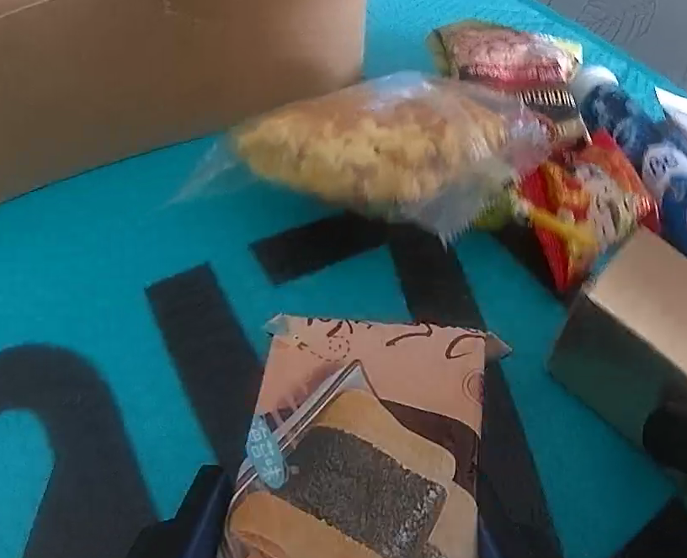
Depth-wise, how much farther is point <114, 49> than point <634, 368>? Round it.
Around 6 cm.
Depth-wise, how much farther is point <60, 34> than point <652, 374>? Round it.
Around 5 cm.
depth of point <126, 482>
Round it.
Around 12 cm.
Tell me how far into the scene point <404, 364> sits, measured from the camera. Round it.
Around 12 cm.
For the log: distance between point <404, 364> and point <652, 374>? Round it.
Around 7 cm.
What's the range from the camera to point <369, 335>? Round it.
Around 12 cm.
